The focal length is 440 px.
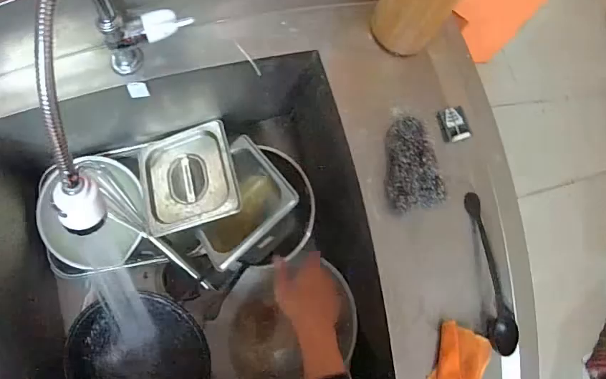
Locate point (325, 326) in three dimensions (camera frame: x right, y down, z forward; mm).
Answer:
(30, 147, 465)

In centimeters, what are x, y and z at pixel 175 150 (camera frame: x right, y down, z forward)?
(-21.8, -6.7, 73.4)

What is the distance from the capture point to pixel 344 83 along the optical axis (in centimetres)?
58.7

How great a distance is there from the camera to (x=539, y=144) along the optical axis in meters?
1.27

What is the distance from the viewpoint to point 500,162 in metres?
0.57

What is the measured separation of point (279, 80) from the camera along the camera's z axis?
677mm

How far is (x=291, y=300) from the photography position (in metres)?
0.48

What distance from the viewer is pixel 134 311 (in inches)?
26.90

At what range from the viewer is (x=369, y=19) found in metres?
0.60

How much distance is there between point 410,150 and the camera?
1.779 feet

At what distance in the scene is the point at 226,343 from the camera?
722 millimetres

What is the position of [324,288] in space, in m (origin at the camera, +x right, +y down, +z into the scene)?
(0.028, 0.115, 0.514)

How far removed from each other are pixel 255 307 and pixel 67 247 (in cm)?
34.5
